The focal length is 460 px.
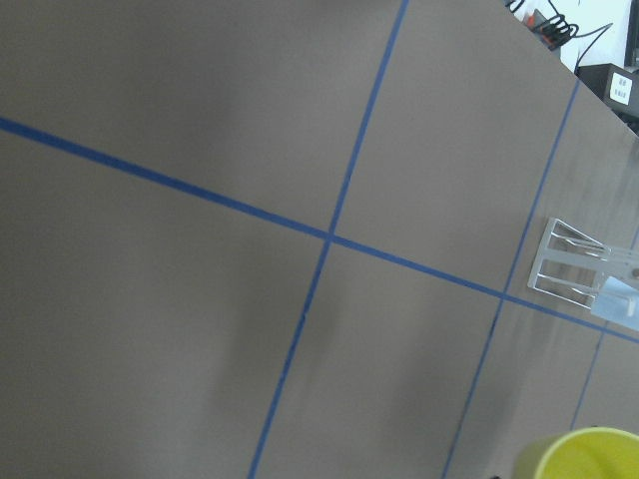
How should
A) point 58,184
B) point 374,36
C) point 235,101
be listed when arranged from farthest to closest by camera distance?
point 374,36 > point 235,101 > point 58,184

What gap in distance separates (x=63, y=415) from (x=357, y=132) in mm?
452

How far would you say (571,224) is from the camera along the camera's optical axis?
2.902 ft

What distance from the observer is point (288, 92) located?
52.4 cm

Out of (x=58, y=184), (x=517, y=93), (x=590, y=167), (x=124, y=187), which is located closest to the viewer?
(x=58, y=184)

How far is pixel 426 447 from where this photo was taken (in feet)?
2.556

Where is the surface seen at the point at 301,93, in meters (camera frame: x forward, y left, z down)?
(0.532, 0.022, -0.171)

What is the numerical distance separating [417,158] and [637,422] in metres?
1.107

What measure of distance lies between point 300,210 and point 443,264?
0.275 m

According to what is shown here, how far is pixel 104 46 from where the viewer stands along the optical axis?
42.0cm

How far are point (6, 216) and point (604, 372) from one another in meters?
1.201

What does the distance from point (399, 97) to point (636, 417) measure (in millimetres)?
1168

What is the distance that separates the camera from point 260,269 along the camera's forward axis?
549 mm

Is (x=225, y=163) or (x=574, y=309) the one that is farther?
(x=574, y=309)

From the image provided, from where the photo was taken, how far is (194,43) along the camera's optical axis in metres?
0.460

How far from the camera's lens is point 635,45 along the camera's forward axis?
1.034m

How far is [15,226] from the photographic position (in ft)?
1.348

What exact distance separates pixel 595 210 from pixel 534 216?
0.653 ft

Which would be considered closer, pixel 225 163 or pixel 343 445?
pixel 225 163

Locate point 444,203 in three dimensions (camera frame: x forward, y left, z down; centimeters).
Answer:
(69.2, -18.6, -5.9)

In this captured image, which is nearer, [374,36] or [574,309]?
[374,36]

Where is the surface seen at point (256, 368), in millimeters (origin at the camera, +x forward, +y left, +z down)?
(572, 79, 156)

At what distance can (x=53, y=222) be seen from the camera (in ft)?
1.397
